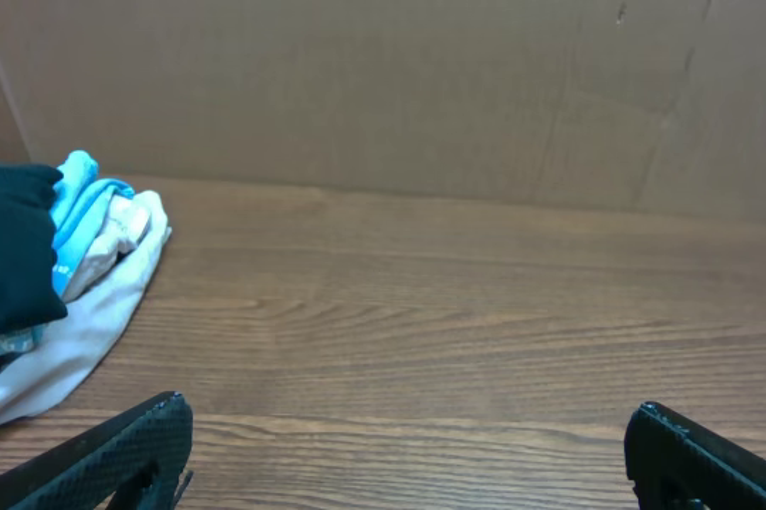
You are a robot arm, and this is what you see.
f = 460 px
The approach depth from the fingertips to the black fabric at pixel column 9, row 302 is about 123 millimeters.
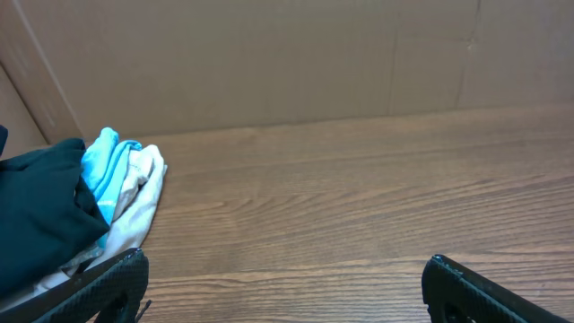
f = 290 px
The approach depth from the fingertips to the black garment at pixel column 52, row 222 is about 121 millimeters.
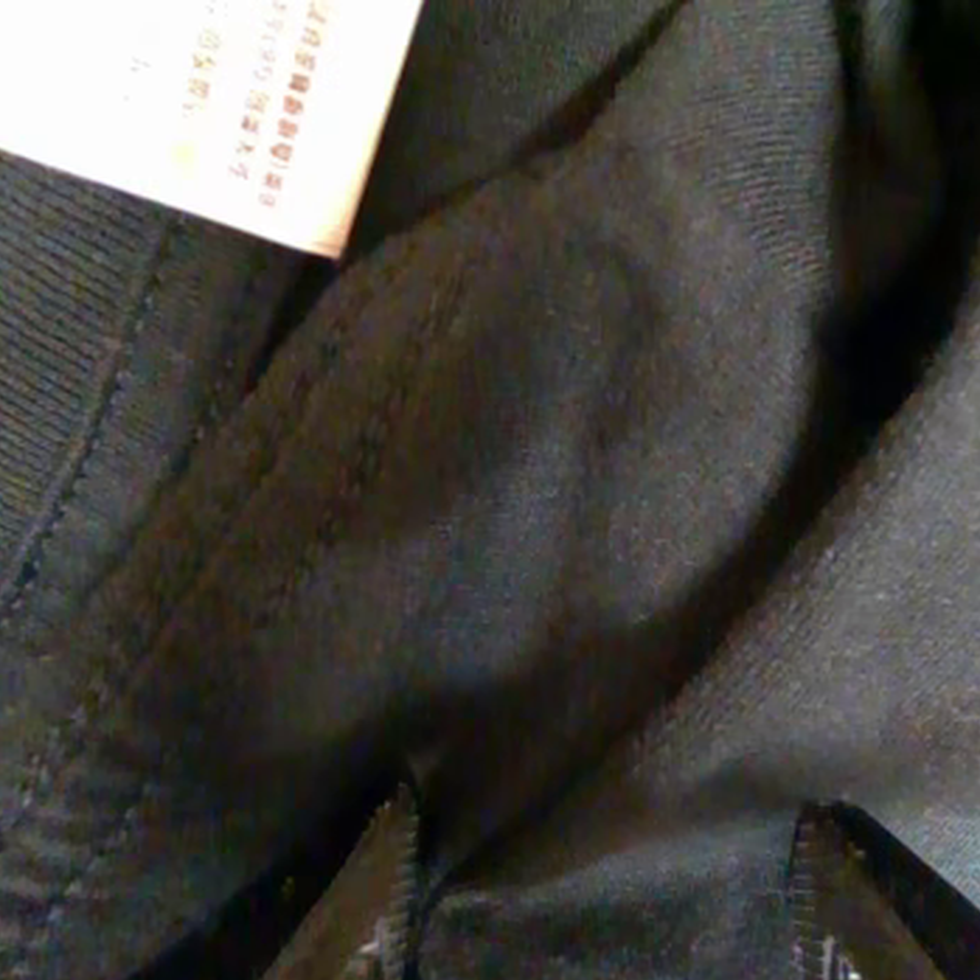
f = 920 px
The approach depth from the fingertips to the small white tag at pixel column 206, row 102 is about 13 millimeters.
